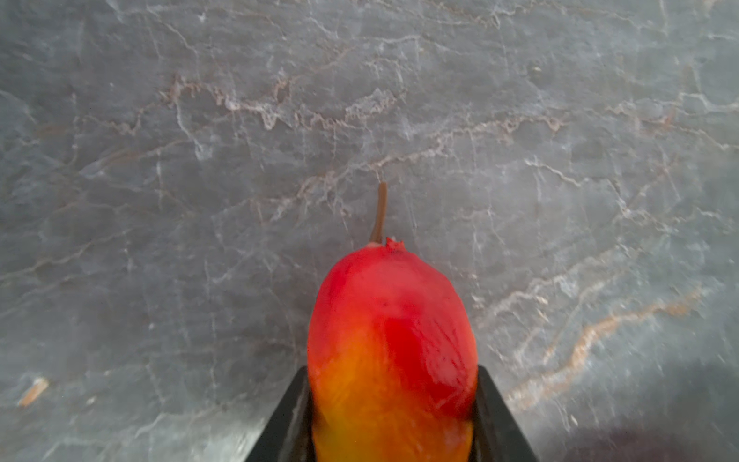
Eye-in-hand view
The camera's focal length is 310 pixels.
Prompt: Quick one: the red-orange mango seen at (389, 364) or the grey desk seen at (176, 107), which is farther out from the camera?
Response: The grey desk is the farther one.

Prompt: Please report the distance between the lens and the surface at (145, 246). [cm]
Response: Its depth is about 11.1 centimetres.

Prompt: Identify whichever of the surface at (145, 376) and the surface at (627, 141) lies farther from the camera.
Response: It would be the surface at (627, 141).

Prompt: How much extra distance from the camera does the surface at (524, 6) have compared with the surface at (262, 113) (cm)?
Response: The surface at (524, 6) is 2.1 centimetres farther back.

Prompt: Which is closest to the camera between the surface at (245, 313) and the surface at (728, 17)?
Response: The surface at (245, 313) is closer to the camera.

